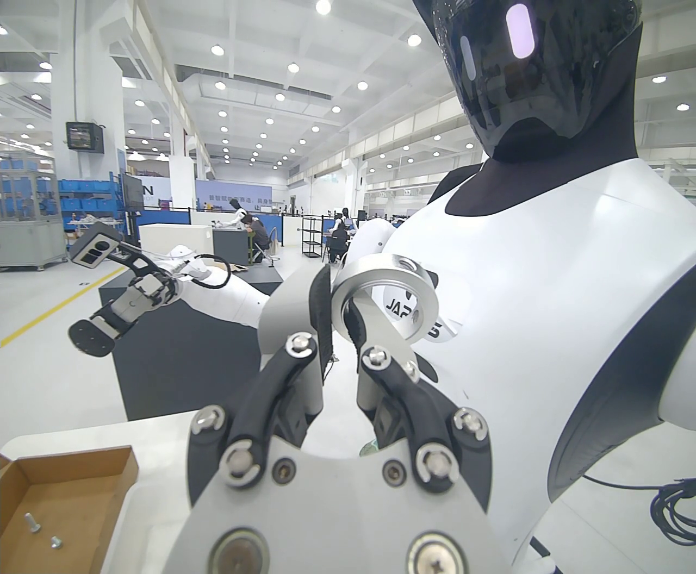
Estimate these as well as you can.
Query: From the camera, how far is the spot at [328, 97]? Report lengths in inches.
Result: Close to 248.8 in.
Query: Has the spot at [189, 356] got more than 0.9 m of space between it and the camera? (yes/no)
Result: yes
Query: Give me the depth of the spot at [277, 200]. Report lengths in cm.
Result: Approximately 706.2 cm.
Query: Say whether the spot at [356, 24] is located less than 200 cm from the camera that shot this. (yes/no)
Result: no
